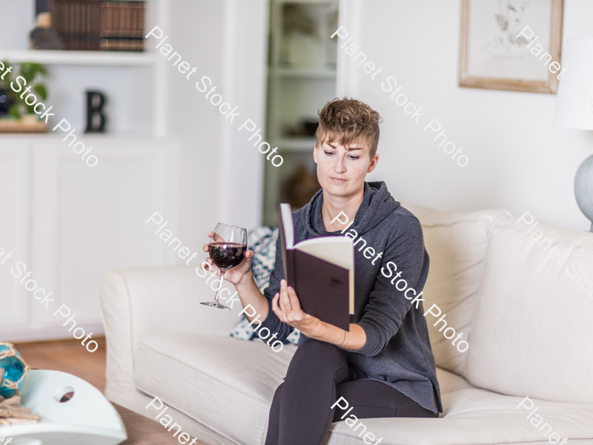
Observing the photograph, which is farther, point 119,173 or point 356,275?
point 119,173

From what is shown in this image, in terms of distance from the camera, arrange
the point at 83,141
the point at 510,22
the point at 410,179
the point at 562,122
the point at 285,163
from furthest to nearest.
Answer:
the point at 285,163, the point at 83,141, the point at 410,179, the point at 510,22, the point at 562,122

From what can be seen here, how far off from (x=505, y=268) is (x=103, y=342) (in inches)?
92.5

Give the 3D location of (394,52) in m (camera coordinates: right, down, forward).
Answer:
(0.40, -0.69, 3.04)

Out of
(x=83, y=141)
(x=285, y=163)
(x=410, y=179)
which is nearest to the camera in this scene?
(x=410, y=179)

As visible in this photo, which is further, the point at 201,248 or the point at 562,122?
the point at 201,248

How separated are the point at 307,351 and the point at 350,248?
0.36 m

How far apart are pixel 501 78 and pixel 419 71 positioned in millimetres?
432

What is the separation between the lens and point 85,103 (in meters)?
3.91

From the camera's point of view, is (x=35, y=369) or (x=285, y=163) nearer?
(x=35, y=369)

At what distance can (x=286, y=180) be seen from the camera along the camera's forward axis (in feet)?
14.9

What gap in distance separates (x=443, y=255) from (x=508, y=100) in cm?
69

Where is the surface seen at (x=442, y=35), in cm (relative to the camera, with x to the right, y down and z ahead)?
(56, -71, 284)

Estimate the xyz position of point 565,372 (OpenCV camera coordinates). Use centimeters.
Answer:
(65, 36, 180)

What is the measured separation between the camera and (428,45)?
2899mm

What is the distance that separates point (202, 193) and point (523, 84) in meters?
1.92

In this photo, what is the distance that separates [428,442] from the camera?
4.70ft

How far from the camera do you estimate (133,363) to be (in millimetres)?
2410

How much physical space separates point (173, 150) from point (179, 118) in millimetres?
170

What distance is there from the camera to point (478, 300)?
2094mm

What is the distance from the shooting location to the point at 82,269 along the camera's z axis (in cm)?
369

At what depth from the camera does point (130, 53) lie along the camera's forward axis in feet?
12.9

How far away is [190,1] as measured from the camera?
379 cm
